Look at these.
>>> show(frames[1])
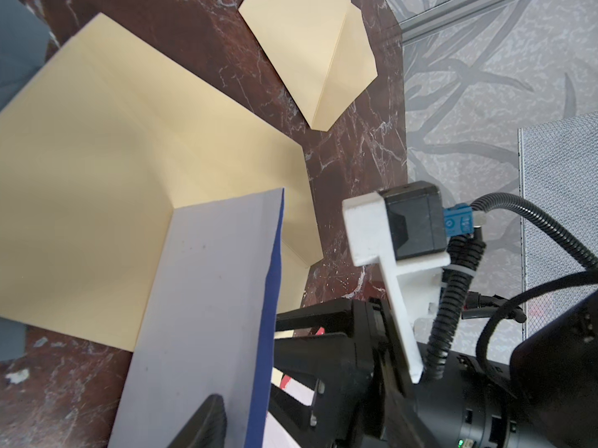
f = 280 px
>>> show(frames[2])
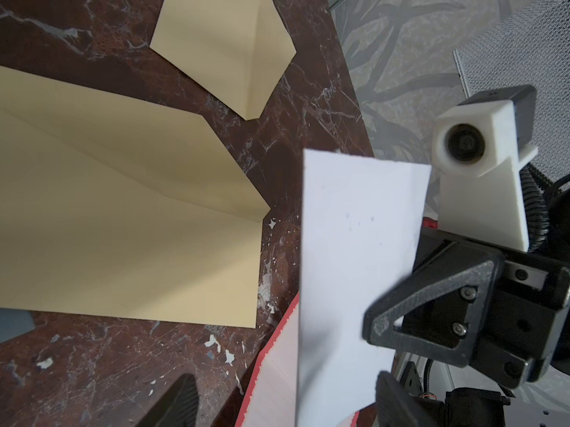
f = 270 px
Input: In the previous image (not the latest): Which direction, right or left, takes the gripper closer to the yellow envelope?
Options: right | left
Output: left
